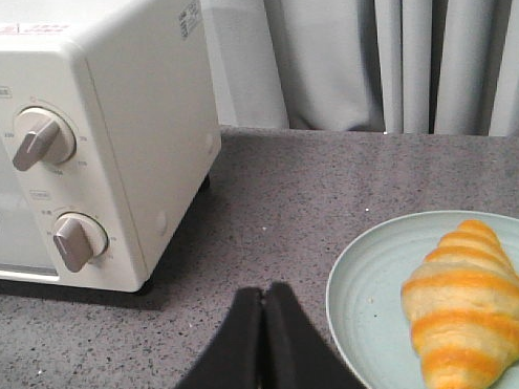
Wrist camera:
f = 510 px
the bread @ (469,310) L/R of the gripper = right
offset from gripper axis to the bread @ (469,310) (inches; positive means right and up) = (5, -4)
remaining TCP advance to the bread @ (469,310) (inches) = 6
